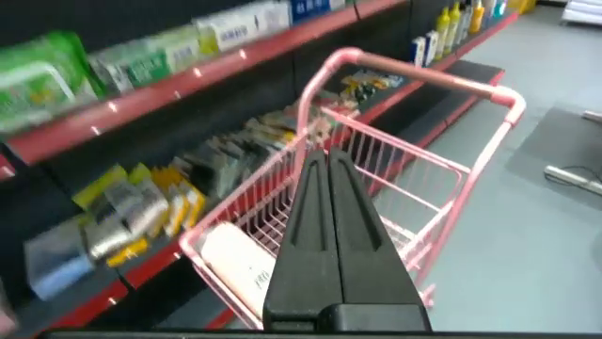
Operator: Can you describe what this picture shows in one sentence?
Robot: A dark gripper points toward a small pink shopping cart with a pale package inside, next to red-edged shelves stocked with assorted packaged goods and bottles.
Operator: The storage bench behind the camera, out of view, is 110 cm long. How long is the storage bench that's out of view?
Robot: The storage bench is 110 cm long.
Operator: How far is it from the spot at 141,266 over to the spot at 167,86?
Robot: 49.2 cm
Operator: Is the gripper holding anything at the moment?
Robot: No, its dark fingers are closed together and don't appear to be holding anything.
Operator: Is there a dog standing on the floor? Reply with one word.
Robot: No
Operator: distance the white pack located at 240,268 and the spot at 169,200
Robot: 48.6 cm
